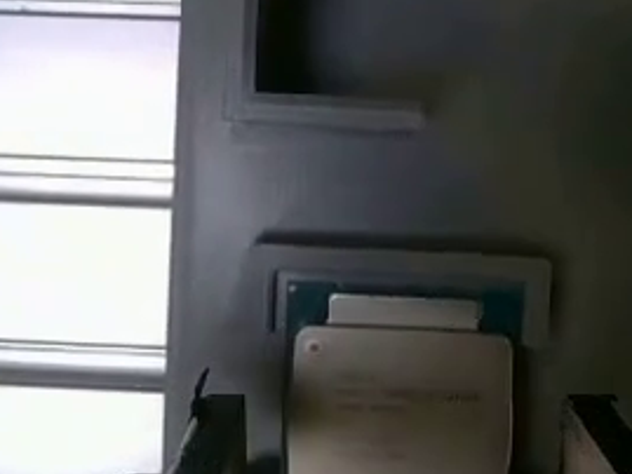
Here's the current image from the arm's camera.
Give a pixel on the cpu, and its distance along the optical axis in m.
(398, 421), 0.179 metres

Depth to the point at (15, 439), please.
0.206 metres.

